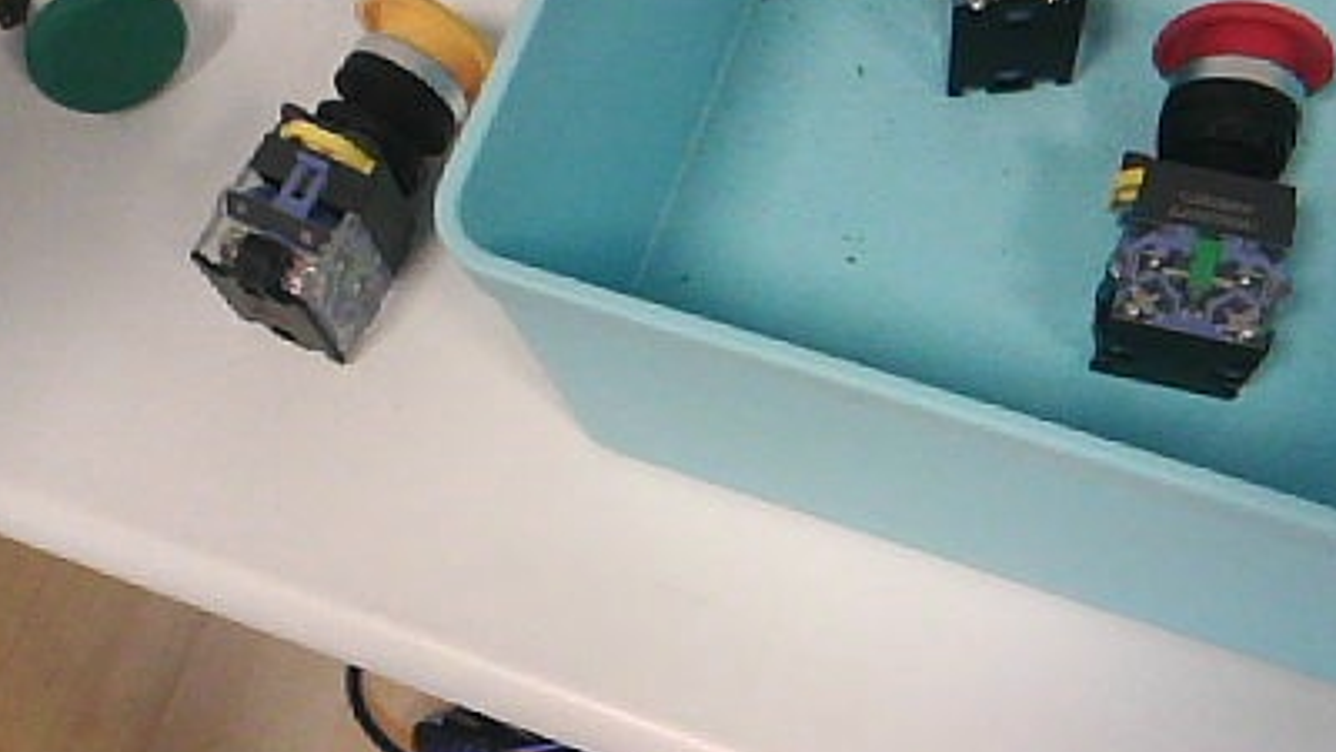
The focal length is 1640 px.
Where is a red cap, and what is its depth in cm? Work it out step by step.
Location: (1254, 28)
Edge pixels: (1162, 32), (1335, 52)
Apparent size = √((1335 − 1162)² + (52 − 32)²) = 174 px
Actual size ≈ 3.6 cm
Distance = focal length × actual size ÷ apparent size = 1640 × 3.6 ÷ 174 = 33.9 cm
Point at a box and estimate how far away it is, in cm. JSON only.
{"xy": [799, 275], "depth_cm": 38.2}
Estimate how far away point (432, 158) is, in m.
0.391
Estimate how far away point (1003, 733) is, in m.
0.355
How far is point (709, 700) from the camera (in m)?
0.361
